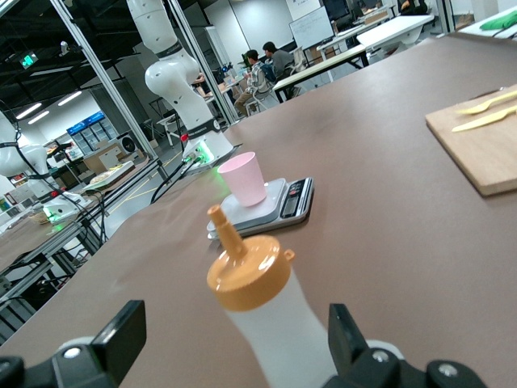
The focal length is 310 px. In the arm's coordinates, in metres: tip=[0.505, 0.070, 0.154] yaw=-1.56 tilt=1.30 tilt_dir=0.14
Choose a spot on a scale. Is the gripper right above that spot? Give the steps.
Scale: at (286, 205)
Going straight down, the gripper lands: below the image
Offset right in the image ≈ 0.003 m
Offset up in the image ≈ 0.388 m
Image right, in the arm's axes = (cos(yaw), sin(yaw)) = (cos(-1.56), sin(-1.56)) = (0.011, -1.000)
Image up, in the arm's axes = (-sin(yaw), cos(yaw)) = (1.000, 0.011)
Move = offset right * image right + offset up * image up = 0.003 * (0.011, -1.000) + 0.388 * (1.000, 0.011) = (0.388, 0.001) m
New position = tip + move = (0.505, 0.070) + (0.388, 0.001) = (0.893, 0.071) m
Length of the move = sqrt(0.388^2 + 0.001^2) = 0.388 m
Lined up (within 0.02 m)? 0.388 >= 0.02, so no
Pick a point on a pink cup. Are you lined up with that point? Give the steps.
Pink cup: at (241, 173)
Going straight down, the gripper lands: below the image
Offset right in the image ≈ -0.044 m
Offset up in the image ≈ 0.394 m
Image right, in the arm's axes = (cos(yaw), sin(yaw)) = (cos(-1.56), sin(-1.56)) = (0.011, -1.000)
Image up, in the arm's axes = (-sin(yaw), cos(yaw)) = (1.000, 0.011)
Move = offset right * image right + offset up * image up = -0.044 * (0.011, -1.000) + 0.394 * (1.000, 0.011) = (0.394, 0.048) m
New position = tip + move = (0.505, 0.070) + (0.394, 0.048) = (0.899, 0.118) m
Length of the move = sqrt(0.394^2 + 0.048^2) = 0.397 m
Lined up (within 0.02 m)? 0.397 >= 0.02, so no
